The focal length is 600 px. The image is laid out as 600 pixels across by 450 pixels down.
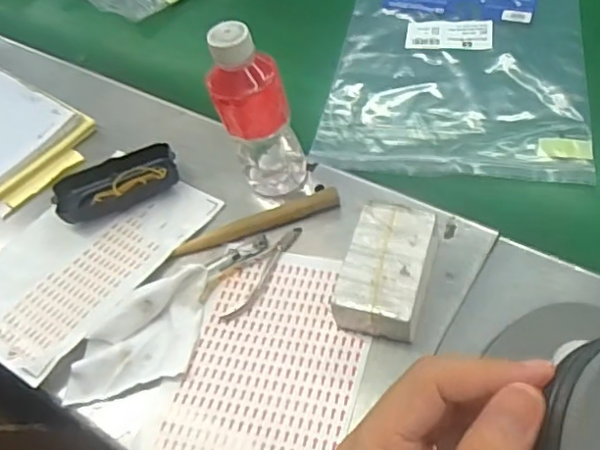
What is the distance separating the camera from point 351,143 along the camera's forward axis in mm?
608

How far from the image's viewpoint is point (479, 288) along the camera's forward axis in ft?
1.552

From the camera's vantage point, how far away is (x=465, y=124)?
597mm

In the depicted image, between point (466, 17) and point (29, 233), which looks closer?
point (29, 233)

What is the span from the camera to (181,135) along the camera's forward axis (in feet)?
2.131

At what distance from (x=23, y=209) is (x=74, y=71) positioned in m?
0.202

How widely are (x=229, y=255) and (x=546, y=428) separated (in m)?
0.379

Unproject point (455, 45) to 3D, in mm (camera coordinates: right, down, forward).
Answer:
(183, -211, 673)

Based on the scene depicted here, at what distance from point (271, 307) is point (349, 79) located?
0.291 m

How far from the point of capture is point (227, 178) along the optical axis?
60.0cm

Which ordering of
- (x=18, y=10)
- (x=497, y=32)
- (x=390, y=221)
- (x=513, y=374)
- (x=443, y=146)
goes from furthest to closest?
(x=18, y=10), (x=497, y=32), (x=443, y=146), (x=390, y=221), (x=513, y=374)

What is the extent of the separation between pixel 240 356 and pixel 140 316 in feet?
0.290

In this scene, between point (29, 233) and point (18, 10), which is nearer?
point (29, 233)

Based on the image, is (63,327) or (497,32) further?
(497,32)

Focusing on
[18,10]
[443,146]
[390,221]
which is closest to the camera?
[390,221]

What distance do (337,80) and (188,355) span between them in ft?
1.127

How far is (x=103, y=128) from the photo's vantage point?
0.695 metres

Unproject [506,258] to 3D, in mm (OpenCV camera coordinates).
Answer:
(172, 28, 481)

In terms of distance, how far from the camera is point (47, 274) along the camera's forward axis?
57.3 centimetres

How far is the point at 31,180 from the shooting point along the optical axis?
0.636 m

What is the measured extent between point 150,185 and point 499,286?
1.122ft

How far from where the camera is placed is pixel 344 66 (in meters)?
0.680

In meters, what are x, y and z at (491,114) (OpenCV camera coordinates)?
(0.201, -0.116, 0.599)
